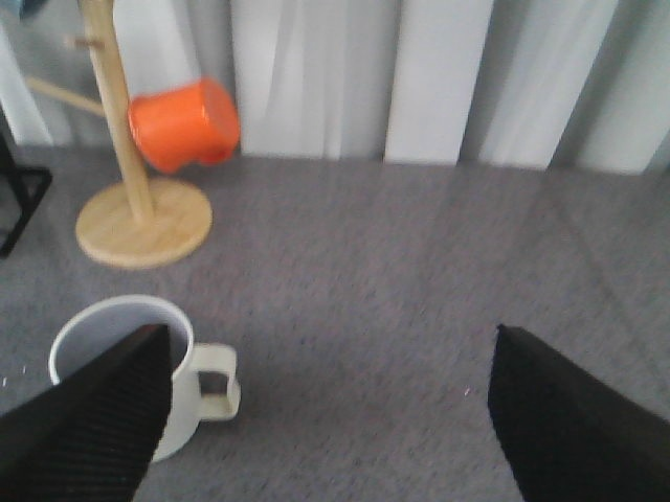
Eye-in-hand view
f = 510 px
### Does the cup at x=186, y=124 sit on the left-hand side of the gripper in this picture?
Yes.

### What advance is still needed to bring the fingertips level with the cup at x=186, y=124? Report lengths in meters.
0.336 meters.

